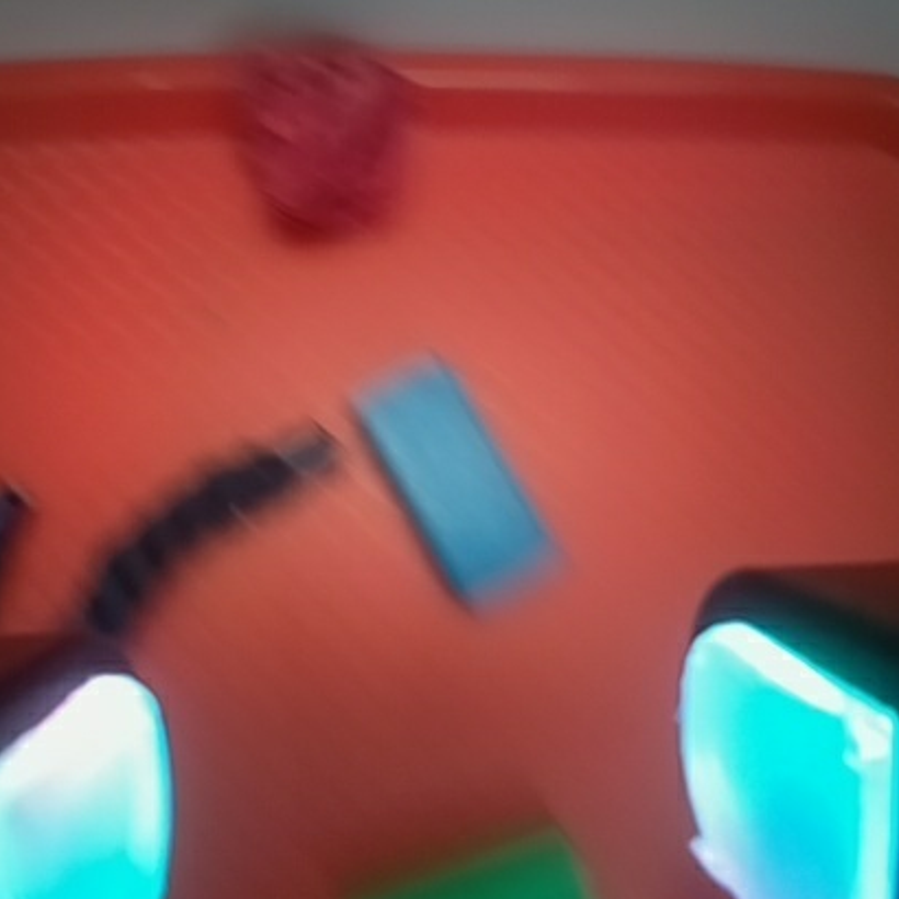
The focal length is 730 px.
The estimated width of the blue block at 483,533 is three centimetres.
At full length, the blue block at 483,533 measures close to seven centimetres.
